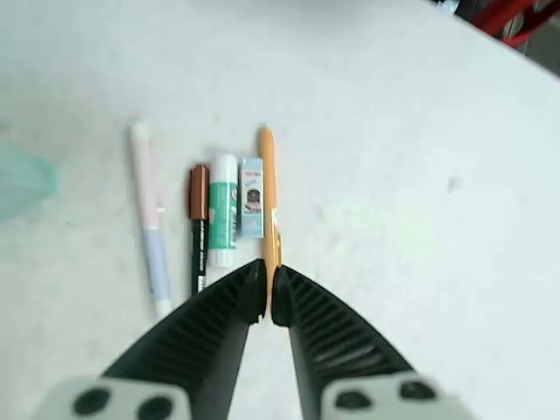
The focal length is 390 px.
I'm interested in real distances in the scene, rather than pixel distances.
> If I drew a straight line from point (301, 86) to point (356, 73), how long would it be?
0.055 meters
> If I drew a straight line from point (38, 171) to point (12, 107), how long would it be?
0.049 meters
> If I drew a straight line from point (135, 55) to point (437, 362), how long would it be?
0.345 meters
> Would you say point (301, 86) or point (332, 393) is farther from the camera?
point (301, 86)
